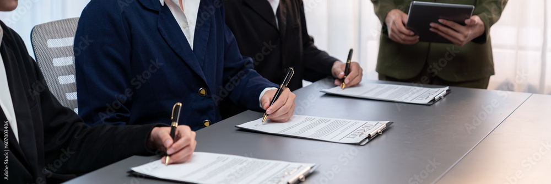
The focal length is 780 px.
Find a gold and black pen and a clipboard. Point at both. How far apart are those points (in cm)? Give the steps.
Gold and black pen: at (173, 124), depth ≈ 144.6 cm
Clipboard: at (319, 129), depth ≈ 163.0 cm
Offset in the image plane ≈ 28.2 cm
Depth offset = 163.0 − 144.6 = 18.4 cm
Total distance = √(offset in the image plane² + depth offset²) = √(28.2² + 18.4²) = 33.7 cm
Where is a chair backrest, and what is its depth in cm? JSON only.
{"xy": [57, 58], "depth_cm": 192.7}
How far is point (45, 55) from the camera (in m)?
1.905
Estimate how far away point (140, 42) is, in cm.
176.7
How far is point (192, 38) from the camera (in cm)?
186.5
